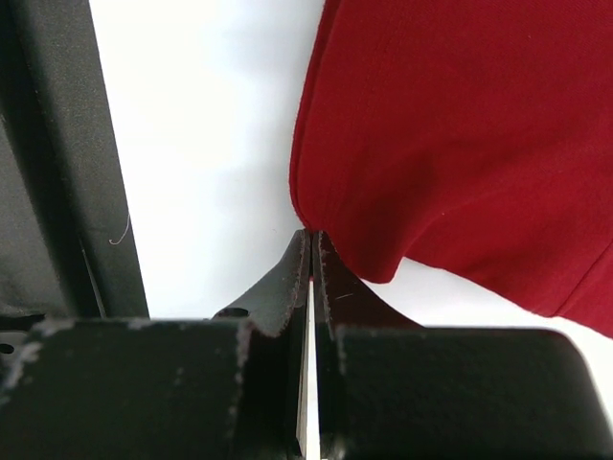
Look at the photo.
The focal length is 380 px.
If I drew a straight line from pixel column 415, row 124 to pixel column 531, row 78, how long would it be (cm)? Digits only.
5
How far into the scene is pixel column 86, row 54, counting from the camera (cm)? Digits only.
14
Depth check: which is nearer the camera, pixel column 415, row 124 or pixel column 428, row 430?
pixel column 428, row 430
pixel column 340, row 149 further than 30 cm from cam
(yes/no)
No.
Give the depth of pixel column 494, row 100 relative to the camera. [cm] Digits only.
16
